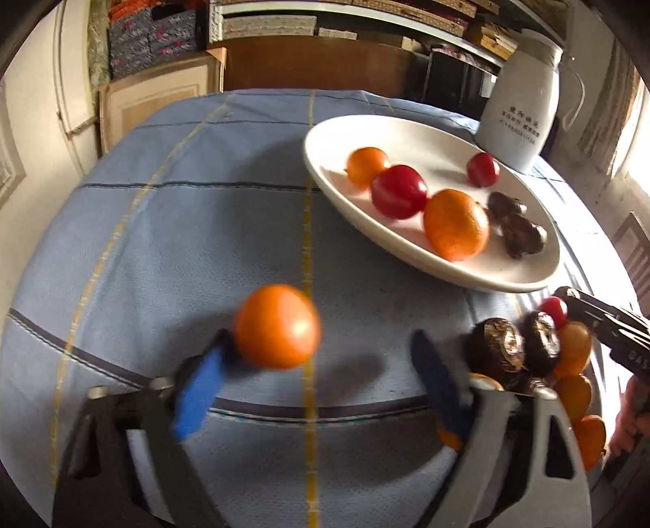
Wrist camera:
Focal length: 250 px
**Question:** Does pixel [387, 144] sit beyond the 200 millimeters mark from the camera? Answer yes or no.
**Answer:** Yes.

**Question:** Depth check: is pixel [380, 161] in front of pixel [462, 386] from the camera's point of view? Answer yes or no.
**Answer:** No.

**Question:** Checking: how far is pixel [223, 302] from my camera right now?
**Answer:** 130 millimeters.

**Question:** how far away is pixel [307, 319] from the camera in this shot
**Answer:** 101 millimeters.

